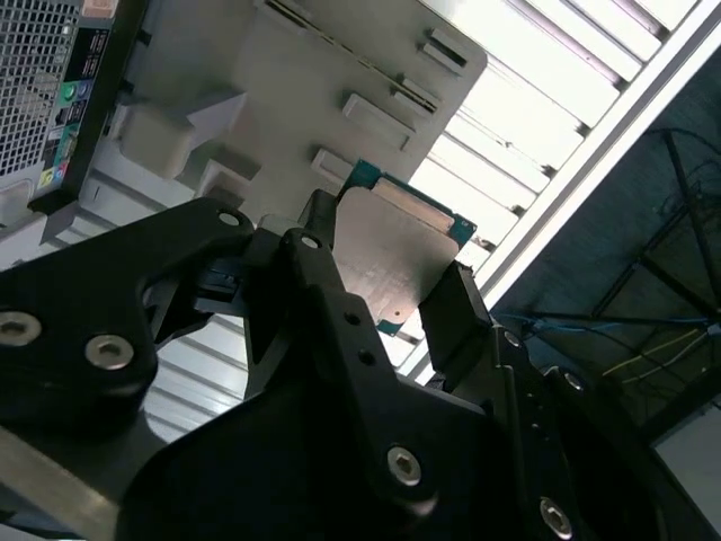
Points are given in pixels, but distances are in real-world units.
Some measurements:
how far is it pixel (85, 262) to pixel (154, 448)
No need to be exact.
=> 0.03 m
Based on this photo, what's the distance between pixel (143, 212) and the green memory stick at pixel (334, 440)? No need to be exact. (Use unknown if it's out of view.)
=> unknown
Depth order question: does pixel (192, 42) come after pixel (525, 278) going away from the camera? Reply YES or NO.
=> NO
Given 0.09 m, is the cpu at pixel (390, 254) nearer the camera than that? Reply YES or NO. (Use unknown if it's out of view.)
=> NO
